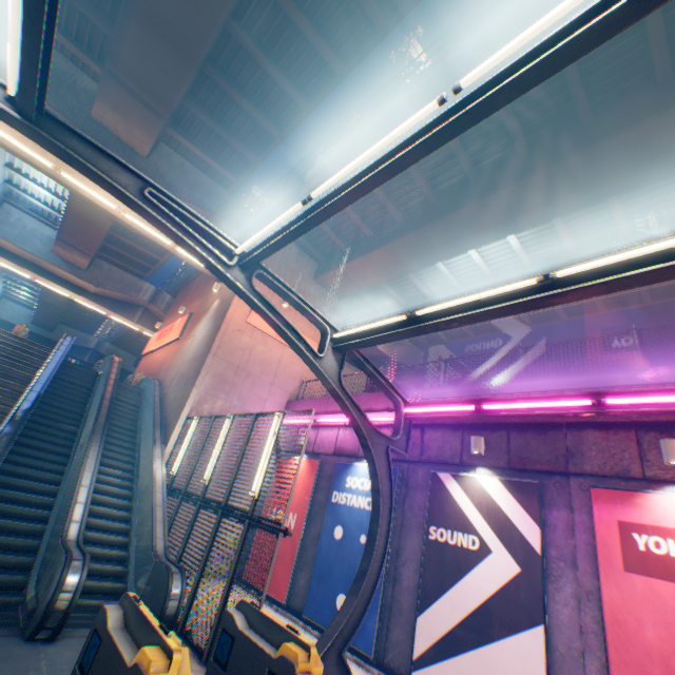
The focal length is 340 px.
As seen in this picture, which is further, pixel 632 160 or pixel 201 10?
pixel 632 160

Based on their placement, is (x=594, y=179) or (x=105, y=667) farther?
(x=594, y=179)

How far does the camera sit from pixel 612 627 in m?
5.60

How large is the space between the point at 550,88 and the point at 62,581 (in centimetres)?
1672

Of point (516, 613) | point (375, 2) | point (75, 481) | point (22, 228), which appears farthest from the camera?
point (22, 228)

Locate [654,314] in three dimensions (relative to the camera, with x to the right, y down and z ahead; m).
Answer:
(36.07, -2.58, 38.41)

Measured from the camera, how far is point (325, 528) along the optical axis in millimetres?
10641

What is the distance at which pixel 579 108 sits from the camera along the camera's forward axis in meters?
10.1

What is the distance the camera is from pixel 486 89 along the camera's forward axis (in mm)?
3475

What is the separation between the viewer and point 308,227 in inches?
211

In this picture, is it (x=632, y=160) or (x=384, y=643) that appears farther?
(x=632, y=160)

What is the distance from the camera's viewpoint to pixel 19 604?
6598mm

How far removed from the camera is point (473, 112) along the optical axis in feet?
11.3

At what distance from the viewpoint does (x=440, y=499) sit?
8.58 meters

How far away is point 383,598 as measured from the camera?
332 inches

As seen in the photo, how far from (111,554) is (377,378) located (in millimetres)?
8091

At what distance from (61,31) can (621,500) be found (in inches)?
828

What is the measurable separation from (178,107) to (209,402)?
442 inches

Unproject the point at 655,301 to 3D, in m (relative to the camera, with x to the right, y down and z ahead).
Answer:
(15.34, -1.76, 16.28)

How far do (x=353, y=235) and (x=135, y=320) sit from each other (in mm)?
19434

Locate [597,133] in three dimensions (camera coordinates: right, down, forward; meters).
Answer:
(7.67, -6.02, 9.95)

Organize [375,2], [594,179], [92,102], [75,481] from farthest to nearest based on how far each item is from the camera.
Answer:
[92,102]
[594,179]
[375,2]
[75,481]

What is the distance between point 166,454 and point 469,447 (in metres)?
10.2
